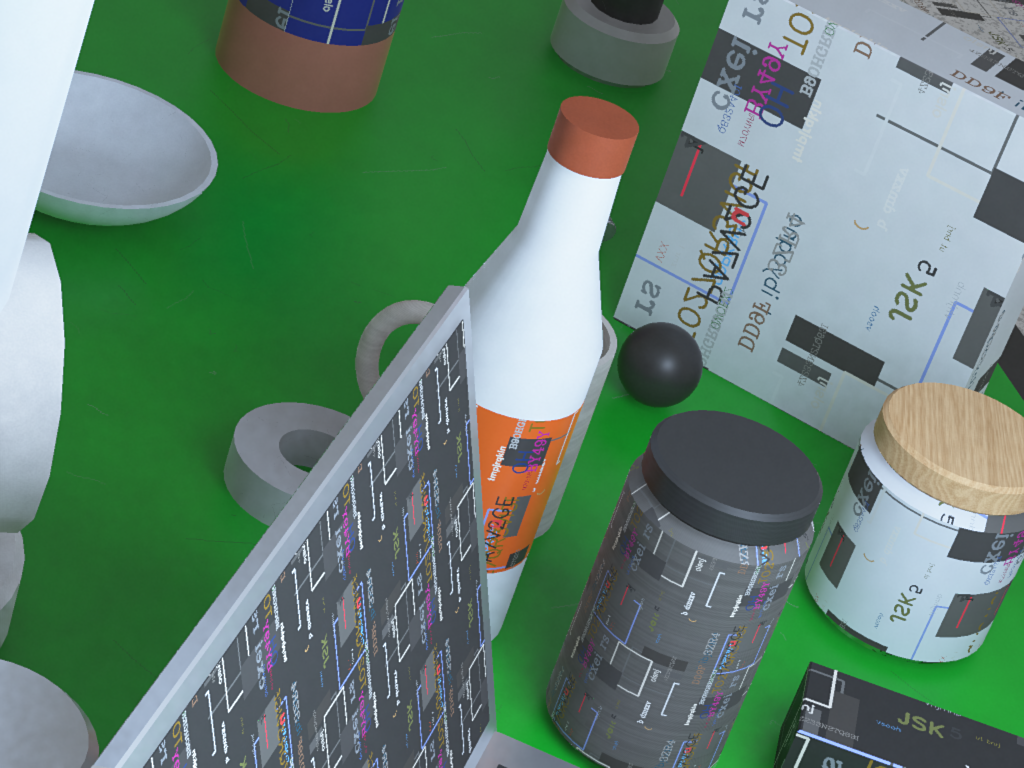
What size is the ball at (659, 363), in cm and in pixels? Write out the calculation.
Actual size ~ 3.9 cm
Edges: (630, 334), (689, 394)
Size in the image = sqrt((689 - 630)**2 + (394 - 334)**2) = 84 px
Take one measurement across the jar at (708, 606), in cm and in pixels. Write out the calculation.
Actual size ~ 7.2 cm
Edges: (594, 562), (773, 631)
Size in the image = sqrt((773 - 594)**2 + (631 - 562)**2) = 192 px
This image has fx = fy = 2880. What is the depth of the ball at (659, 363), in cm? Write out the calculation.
Depth = focal length * actual size / size in the image = 2880 * 3.9 / 84 = 133.7 cm
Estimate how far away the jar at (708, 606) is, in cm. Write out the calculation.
Depth = focal length * actual size / size in the image = 2880 * 7.2 / 192 = 108.0 cm
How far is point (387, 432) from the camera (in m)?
0.941
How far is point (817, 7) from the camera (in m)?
1.298
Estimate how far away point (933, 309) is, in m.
1.317
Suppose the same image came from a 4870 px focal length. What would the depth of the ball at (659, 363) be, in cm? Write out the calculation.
Depth = focal length * actual size / size in the image = 4870 * 3.9 / 84 = 226.1 cm
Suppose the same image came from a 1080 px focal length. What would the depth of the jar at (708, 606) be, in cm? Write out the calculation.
Depth = focal length * actual size / size in the image = 1080 * 7.2 / 192 = 40.5 cm
